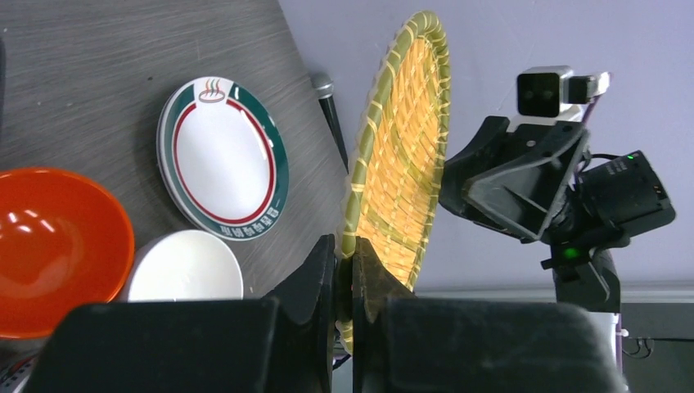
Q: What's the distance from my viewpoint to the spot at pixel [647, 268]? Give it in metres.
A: 0.696
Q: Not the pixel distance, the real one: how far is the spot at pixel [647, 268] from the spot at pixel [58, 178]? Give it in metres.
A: 0.933
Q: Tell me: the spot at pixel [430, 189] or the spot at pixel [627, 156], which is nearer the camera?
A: spot at pixel [430, 189]
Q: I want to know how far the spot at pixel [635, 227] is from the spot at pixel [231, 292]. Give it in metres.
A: 0.385
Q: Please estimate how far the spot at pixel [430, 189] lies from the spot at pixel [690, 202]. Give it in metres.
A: 0.645
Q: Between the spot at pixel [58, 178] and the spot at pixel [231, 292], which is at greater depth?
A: spot at pixel [231, 292]
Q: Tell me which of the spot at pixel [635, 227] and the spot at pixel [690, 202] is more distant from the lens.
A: spot at pixel [690, 202]
